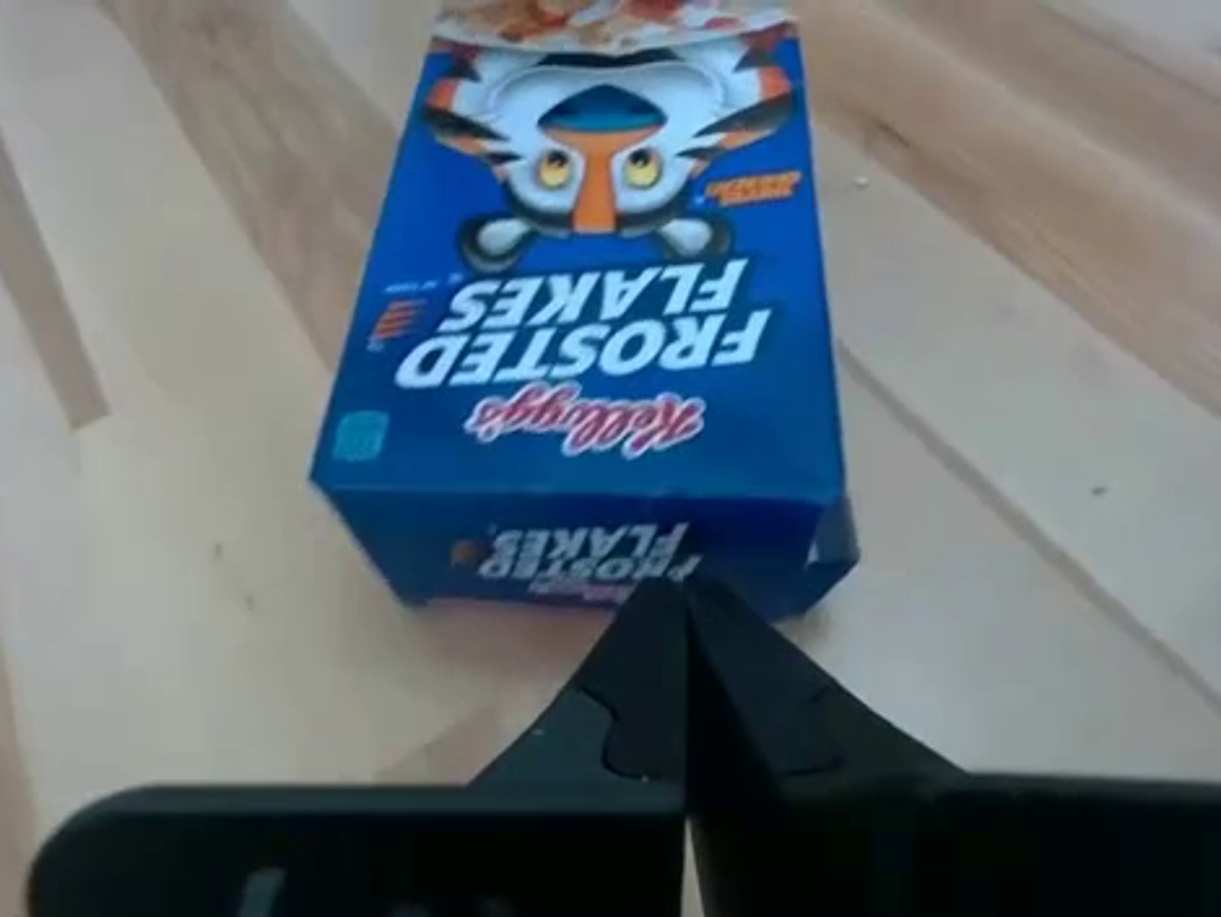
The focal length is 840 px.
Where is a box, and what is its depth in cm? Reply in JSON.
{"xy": [583, 429], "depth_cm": 11.7}
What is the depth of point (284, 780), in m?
0.13
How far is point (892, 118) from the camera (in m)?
0.21
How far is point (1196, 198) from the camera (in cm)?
18.5
